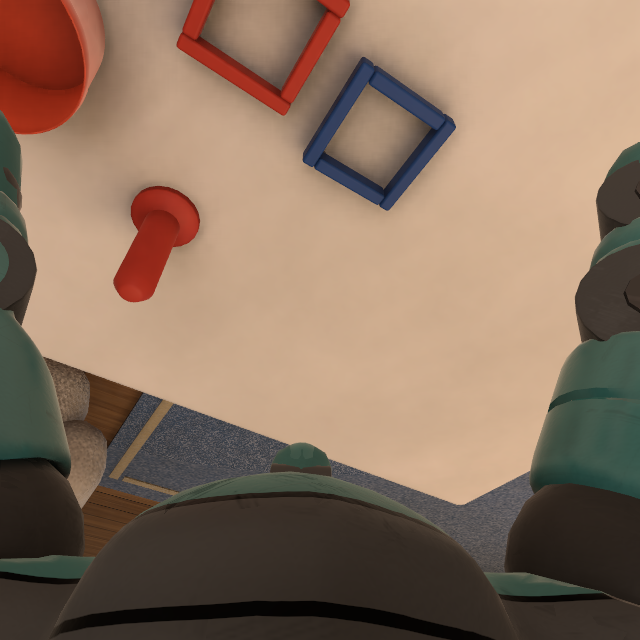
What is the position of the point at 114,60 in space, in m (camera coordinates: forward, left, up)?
(0.297, 0.127, 0.161)

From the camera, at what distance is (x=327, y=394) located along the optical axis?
527 millimetres

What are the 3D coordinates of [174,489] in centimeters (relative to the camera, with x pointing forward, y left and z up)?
(221.0, 67.0, -78.0)

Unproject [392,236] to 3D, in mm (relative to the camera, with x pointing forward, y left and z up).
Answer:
(383, -58, 67)

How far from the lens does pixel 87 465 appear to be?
48.24 inches

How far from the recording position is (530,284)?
0.414 m

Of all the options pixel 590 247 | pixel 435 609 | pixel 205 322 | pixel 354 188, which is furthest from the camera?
pixel 205 322

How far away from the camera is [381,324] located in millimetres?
451

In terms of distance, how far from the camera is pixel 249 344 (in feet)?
1.554

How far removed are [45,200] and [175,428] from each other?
5.308 ft

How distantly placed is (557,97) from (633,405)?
12.29 inches

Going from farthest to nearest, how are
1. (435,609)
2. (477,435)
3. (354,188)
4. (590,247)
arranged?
(477,435) → (590,247) → (354,188) → (435,609)

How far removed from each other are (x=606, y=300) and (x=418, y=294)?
0.355 metres

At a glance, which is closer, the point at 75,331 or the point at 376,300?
the point at 376,300

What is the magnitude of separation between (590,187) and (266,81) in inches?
9.52

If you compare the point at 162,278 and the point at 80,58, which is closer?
the point at 80,58

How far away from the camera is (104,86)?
12.13 inches

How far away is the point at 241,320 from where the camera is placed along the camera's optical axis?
45.1 cm

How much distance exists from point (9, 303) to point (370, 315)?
386 mm

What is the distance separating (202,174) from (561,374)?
32.2 cm

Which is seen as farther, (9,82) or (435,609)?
(9,82)

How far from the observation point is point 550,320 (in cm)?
44.3

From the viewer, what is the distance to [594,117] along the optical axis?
0.316 meters
